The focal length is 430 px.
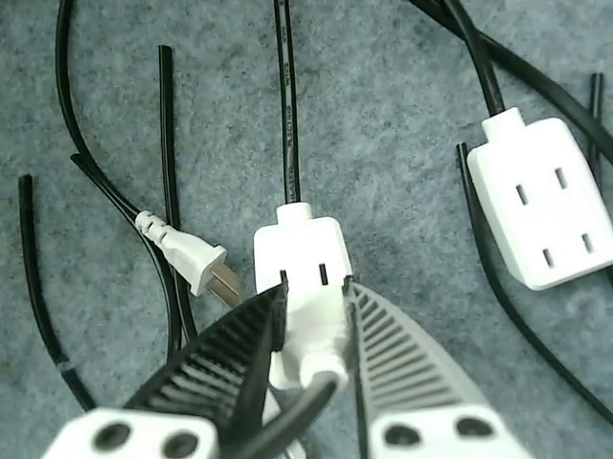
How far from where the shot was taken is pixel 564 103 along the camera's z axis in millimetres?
142

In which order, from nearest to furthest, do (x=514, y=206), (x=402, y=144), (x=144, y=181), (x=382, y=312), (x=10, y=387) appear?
(x=382, y=312)
(x=514, y=206)
(x=402, y=144)
(x=144, y=181)
(x=10, y=387)

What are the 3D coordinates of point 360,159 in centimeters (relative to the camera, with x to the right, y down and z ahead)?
(2.1, -2.7, 16.4)

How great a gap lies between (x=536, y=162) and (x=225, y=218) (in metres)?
0.115

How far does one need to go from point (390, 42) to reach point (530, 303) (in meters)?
0.107

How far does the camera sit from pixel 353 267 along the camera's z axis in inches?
6.62

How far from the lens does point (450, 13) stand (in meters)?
0.150

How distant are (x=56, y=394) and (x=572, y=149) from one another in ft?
0.775

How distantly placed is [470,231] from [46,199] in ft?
0.601

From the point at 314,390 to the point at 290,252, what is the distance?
0.166ft

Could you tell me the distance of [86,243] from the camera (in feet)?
0.639

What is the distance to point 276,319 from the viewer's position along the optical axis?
115 millimetres

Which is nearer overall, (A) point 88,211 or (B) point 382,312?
(B) point 382,312

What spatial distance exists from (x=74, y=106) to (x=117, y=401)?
13.4 centimetres

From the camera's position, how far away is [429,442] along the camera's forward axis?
0.236 feet

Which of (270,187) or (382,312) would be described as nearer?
(382,312)

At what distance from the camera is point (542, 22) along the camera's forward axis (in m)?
0.146

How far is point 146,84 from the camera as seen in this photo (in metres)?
0.181

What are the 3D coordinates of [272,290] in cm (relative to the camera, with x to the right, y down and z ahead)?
(-0.9, 1.7, 12.0)

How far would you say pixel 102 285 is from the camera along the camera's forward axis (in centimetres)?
19.5

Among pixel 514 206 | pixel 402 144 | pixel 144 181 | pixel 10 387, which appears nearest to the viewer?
pixel 514 206

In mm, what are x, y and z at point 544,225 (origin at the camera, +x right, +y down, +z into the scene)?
(73, -1, 133)

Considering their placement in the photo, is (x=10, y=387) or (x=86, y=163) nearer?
(x=86, y=163)
